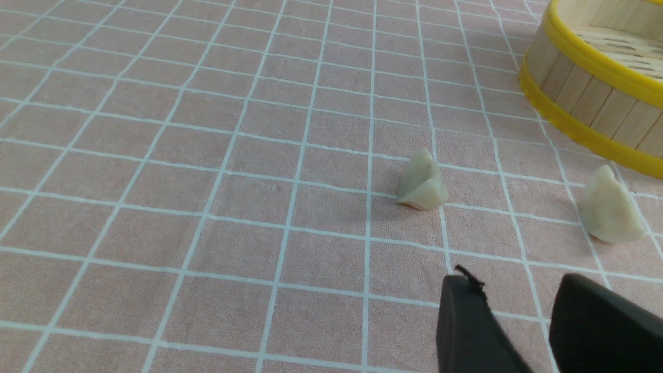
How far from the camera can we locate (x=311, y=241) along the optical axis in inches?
11.10

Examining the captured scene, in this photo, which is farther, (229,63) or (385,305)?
(229,63)

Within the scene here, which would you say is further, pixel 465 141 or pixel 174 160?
pixel 465 141

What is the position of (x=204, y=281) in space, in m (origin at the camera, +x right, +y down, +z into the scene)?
(-0.070, 0.048, 0.251)

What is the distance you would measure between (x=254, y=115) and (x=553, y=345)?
293 mm

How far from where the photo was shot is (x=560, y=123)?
397mm

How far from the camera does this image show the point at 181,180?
0.995 ft

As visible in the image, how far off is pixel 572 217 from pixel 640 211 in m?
0.06

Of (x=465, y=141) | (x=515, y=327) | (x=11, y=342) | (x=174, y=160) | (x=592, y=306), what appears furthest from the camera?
(x=465, y=141)

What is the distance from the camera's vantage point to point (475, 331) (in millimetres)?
90

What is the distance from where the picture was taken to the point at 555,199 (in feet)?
1.12

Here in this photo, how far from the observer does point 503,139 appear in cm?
38.4

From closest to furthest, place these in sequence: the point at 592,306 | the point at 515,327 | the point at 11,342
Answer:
the point at 592,306, the point at 11,342, the point at 515,327

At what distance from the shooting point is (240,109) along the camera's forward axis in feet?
1.21

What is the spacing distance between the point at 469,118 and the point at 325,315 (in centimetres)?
23.1

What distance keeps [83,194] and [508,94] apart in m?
0.36

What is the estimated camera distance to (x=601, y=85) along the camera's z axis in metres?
0.36

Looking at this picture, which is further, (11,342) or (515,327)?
(515,327)

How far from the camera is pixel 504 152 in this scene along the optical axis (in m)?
0.37

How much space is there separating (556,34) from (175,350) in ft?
1.22

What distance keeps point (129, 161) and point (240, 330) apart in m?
0.15

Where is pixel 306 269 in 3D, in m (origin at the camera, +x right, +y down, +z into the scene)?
(-0.016, 0.044, 0.267)

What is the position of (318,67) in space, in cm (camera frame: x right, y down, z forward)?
(-1.5, -11.6, 43.4)
